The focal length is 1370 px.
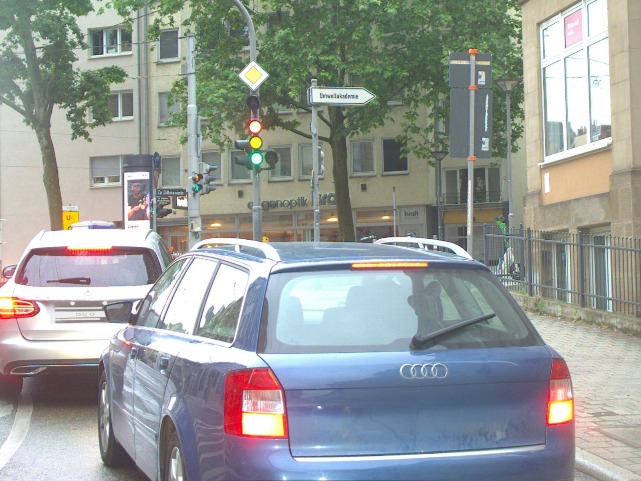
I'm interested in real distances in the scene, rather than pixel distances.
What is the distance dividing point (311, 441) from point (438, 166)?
52.0 metres

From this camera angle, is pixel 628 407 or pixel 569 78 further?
pixel 569 78

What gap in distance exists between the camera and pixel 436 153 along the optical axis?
170 ft

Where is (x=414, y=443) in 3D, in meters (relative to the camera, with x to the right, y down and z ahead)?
(0.37, 0.79, 5.39)

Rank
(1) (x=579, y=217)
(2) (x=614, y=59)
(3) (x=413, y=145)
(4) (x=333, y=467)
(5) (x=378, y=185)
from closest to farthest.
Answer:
(4) (x=333, y=467) → (1) (x=579, y=217) → (2) (x=614, y=59) → (5) (x=378, y=185) → (3) (x=413, y=145)

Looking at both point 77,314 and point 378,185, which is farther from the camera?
point 378,185

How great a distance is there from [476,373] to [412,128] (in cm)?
5243

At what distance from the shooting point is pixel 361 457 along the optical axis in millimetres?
5351

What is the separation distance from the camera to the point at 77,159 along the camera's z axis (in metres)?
64.8

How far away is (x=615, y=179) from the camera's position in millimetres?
18733

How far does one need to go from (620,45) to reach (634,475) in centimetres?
1462

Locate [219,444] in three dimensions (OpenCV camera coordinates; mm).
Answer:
(-398, 800, 5427)

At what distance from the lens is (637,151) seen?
18.1 meters

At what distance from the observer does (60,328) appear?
11.3 m

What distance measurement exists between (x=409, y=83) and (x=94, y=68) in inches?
879

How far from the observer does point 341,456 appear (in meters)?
5.36

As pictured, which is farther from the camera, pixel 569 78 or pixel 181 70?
pixel 181 70

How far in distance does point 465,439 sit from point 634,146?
43.9ft

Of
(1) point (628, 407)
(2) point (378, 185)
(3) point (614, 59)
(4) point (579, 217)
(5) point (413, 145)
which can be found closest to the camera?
(1) point (628, 407)

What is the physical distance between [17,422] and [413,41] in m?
37.1

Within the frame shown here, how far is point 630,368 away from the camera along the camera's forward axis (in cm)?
1349

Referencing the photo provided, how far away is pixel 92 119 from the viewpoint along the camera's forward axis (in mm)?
53199

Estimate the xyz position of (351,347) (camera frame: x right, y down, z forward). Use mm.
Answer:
(125, 427, 5525)
